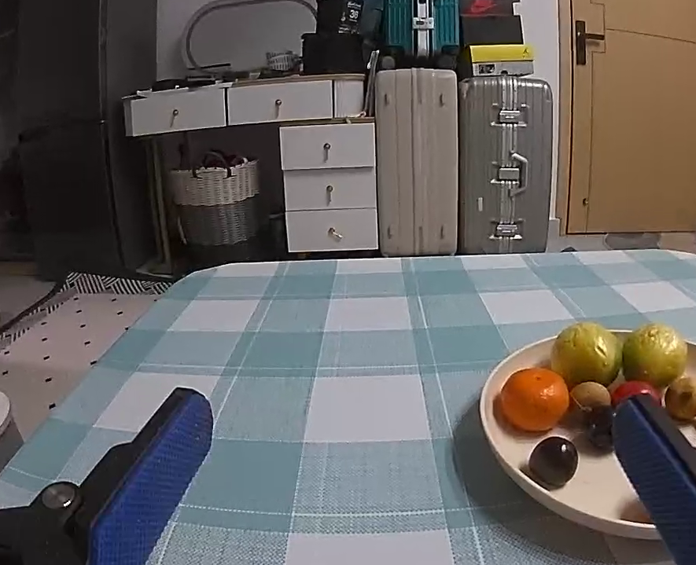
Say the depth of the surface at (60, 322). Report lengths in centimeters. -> About 154.2 cm
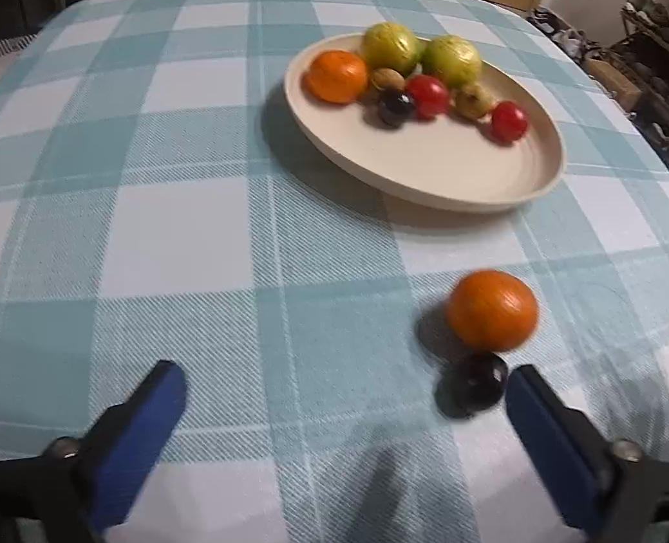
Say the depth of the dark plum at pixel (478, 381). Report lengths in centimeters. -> About 14.6 cm
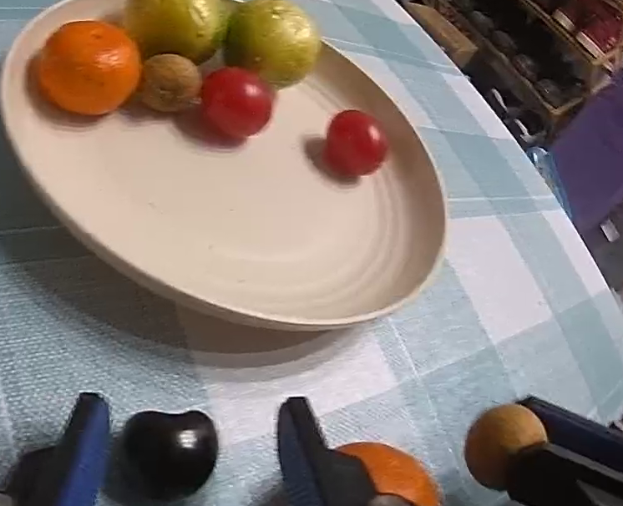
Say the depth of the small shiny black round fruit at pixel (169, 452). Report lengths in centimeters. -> About 11.5 cm
